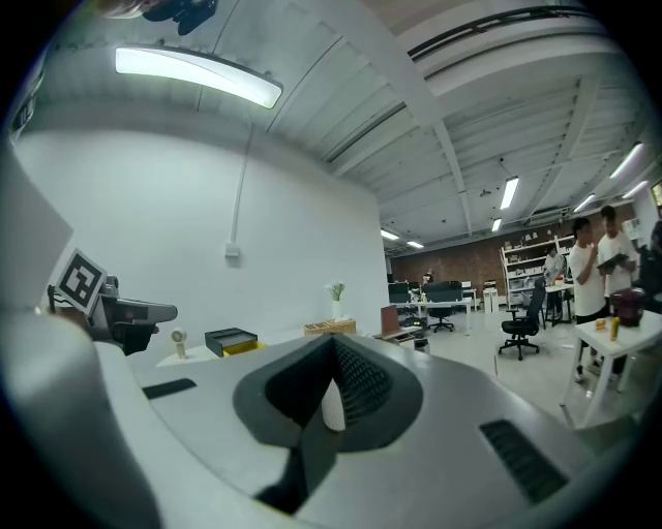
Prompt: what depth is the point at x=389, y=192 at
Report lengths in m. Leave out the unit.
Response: 2.69

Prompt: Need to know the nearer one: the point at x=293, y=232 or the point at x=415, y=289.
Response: point at x=293, y=232

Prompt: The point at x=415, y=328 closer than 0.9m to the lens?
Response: Nope.

